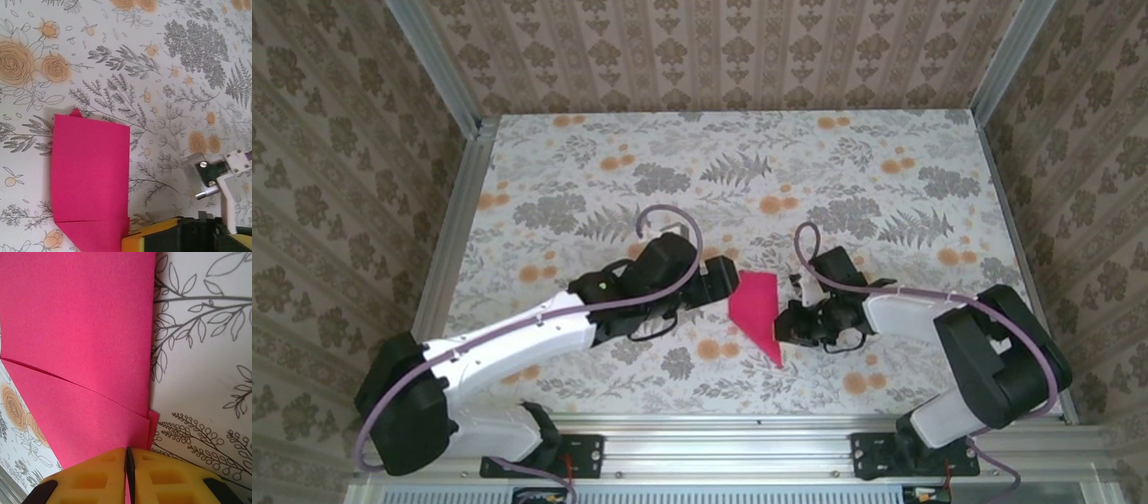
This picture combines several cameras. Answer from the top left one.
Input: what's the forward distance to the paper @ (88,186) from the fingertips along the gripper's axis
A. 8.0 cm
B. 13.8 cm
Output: B. 13.8 cm
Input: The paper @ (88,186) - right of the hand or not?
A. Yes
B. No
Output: B. No
